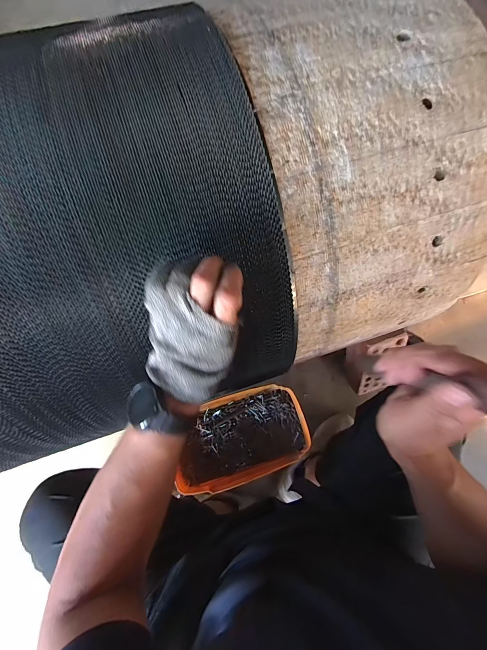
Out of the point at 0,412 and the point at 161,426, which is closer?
the point at 161,426

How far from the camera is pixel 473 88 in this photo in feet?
1.280

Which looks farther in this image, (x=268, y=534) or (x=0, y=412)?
(x=268, y=534)

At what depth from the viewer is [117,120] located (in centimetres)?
32.8

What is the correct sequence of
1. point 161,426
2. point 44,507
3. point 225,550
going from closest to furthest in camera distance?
point 161,426 < point 225,550 < point 44,507

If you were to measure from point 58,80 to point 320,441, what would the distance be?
2.787 feet

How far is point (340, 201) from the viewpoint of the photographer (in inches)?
14.93

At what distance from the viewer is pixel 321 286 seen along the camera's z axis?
42.1cm

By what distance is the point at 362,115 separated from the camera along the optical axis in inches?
14.53

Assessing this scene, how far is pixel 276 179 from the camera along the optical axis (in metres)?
0.360

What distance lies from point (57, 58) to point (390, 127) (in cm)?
36.9

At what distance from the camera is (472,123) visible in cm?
39.4

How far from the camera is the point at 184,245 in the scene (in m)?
0.349

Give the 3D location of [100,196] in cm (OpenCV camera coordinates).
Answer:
(-14.3, -12.9, 32.4)

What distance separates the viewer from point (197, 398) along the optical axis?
0.329 metres

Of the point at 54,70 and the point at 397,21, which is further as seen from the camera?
the point at 397,21

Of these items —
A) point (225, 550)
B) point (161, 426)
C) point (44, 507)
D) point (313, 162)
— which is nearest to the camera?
point (161, 426)

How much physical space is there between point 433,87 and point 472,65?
0.199 ft

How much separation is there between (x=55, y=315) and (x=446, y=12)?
1.952 feet

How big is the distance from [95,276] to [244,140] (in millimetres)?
213

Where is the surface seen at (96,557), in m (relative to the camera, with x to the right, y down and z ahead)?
(-0.129, 0.204, 0.283)

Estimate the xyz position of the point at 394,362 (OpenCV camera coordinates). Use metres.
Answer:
(0.149, 0.037, 0.317)

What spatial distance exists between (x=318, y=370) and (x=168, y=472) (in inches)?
27.58
